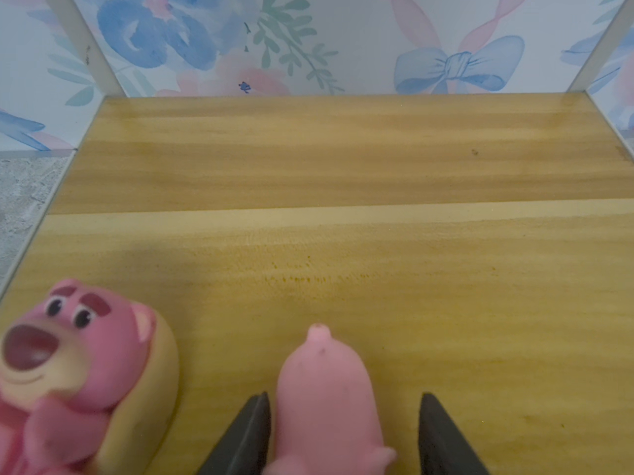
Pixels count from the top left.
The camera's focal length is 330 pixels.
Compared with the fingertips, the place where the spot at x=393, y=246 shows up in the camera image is higher.
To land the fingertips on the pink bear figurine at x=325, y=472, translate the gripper 0.2 in to the left, 0.0 in down and 0.6 in back.
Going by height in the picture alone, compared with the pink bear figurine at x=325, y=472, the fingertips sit higher.
